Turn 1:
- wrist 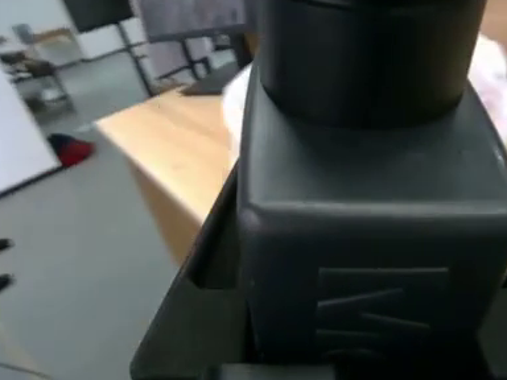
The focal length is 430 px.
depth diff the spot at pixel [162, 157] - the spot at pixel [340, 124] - 0.657 m
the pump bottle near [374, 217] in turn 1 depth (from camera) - 0.052 m
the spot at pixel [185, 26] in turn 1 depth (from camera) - 1.083 m
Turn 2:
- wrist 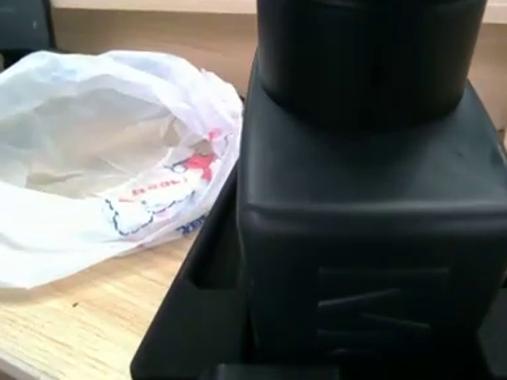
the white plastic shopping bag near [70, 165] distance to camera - 0.570 m
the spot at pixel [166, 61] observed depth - 0.561 m
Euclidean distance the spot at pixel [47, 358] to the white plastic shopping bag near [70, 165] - 0.294 m
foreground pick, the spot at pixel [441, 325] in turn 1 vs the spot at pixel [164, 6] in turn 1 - The spot at pixel [441, 325] in turn 1
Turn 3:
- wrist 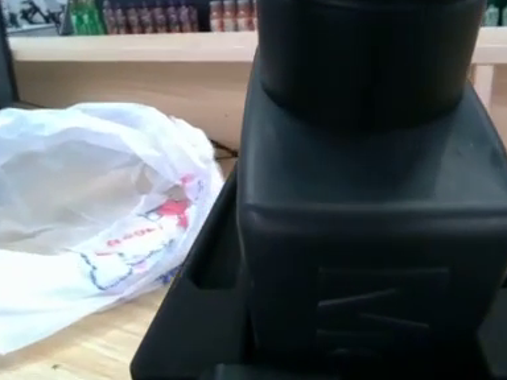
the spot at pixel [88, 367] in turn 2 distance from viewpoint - 0.321 m
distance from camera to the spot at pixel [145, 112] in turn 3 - 0.575 m
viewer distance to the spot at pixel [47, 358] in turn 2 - 0.332 m
